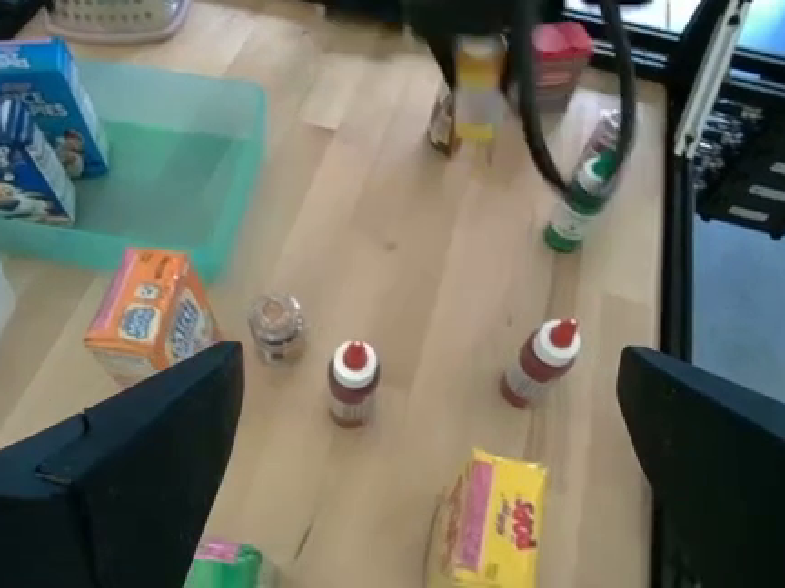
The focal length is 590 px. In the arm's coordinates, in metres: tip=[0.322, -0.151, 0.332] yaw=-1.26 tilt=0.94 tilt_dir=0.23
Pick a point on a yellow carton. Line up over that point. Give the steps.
Yellow carton: pixel (486, 518)
Where the gripper would land: (339, 574)
Gap right in the image ≈ 0.068 m
Gap up in the image ≈ 0.014 m
Image right, in the arm's axes = (cos(yaw), sin(yaw)) = (cos(-1.26), sin(-1.26)) = (0.306, -0.952)
Image up, in the arm's axes = (-sin(yaw), cos(yaw)) = (0.952, 0.306)
Move = gap right * image right + gap up * image up = 0.068 * (0.306, -0.952) + 0.014 * (0.952, 0.306) = (0.034, -0.060) m
Goal = tip + move = (0.322, -0.151) + (0.034, -0.060) = (0.356, -0.211) m
Length of the move = sqrt(0.034^2 + (-0.060)^2) = 0.069 m
Lined up before the move (within 0.02 m)? 0.069 >= 0.02, so no
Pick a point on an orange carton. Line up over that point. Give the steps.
Orange carton: pixel (146, 313)
Where the gripper would land: (339, 574)
Gap right in the image ≈ -0.124 m
Gap up in the image ≈ 0.125 m
Image right, in the arm's axes = (cos(yaw), sin(yaw)) = (cos(-1.26), sin(-1.26)) = (0.306, -0.952)
Image up, in the arm's axes = (-sin(yaw), cos(yaw)) = (0.952, 0.306)
Move = gap right * image right + gap up * image up = -0.124 * (0.306, -0.952) + 0.125 * (0.952, 0.306) = (0.081, 0.156) m
Goal = tip + move = (0.322, -0.151) + (0.081, 0.156) = (0.403, 0.005) m
Length of the move = sqrt(0.081^2 + 0.156^2) = 0.176 m
Lined up before the move (within 0.02 m)? 0.176 >= 0.02, so no
